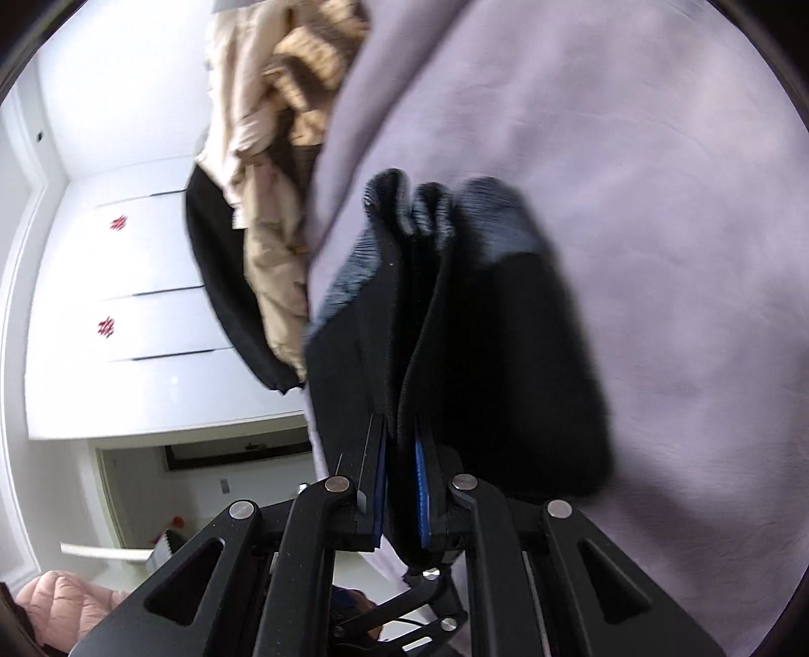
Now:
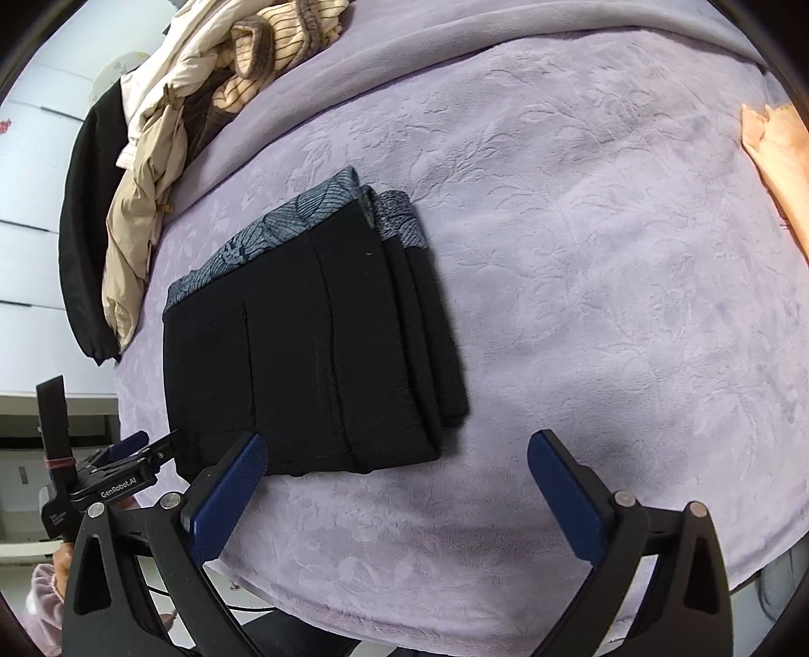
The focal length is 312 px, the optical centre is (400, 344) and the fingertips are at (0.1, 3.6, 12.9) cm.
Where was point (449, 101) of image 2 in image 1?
[494, 44]
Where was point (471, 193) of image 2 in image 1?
[576, 150]
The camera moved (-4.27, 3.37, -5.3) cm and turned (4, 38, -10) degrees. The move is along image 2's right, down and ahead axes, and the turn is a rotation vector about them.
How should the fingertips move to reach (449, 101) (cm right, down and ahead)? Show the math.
Match in image 1: (494, 44)
Lens distortion: too large to triangulate
Depth by eye ≈ 20.4 cm
Right of the camera ≈ 4.2 cm
Down from the camera ≈ -20.8 cm
From the fingertips = (right, down, depth) - fingertips = (4.2, -20.8, 20.4) - (0.1, 3.6, 12.9) = (4.1, -24.4, 7.5) cm
Between the fingers? no
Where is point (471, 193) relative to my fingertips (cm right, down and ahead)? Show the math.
Match in image 1: (576, 150)
Lens distortion: too large to triangulate
Depth by eye ≈ 20.4 cm
Right of the camera ≈ 5.2 cm
Down from the camera ≈ -11.0 cm
From the fingertips = (right, down, depth) - fingertips = (5.2, -11.0, 20.4) - (0.1, 3.6, 12.9) = (5.1, -14.6, 7.5) cm
Between the fingers? no
